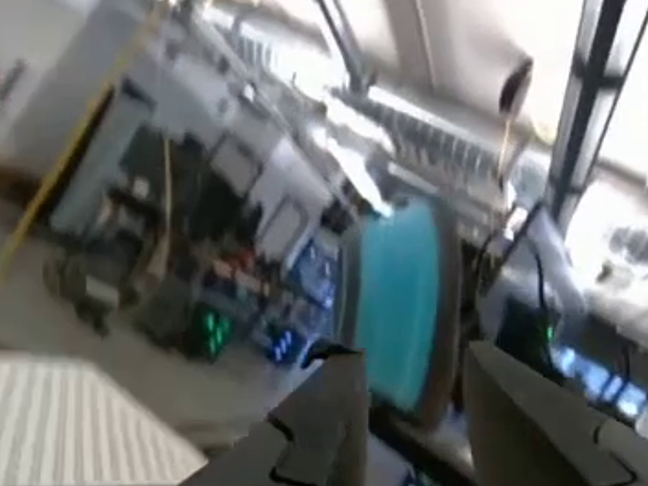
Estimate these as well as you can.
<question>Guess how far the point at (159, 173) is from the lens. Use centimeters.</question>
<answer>498.7 centimeters</answer>
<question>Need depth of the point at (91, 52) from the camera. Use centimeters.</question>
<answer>529.9 centimeters</answer>
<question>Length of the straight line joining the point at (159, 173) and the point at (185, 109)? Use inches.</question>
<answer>27.1 inches</answer>
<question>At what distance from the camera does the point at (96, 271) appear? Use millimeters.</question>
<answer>4885 millimeters</answer>
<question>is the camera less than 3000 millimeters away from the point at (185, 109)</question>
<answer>No</answer>
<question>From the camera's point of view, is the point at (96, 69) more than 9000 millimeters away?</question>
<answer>No</answer>
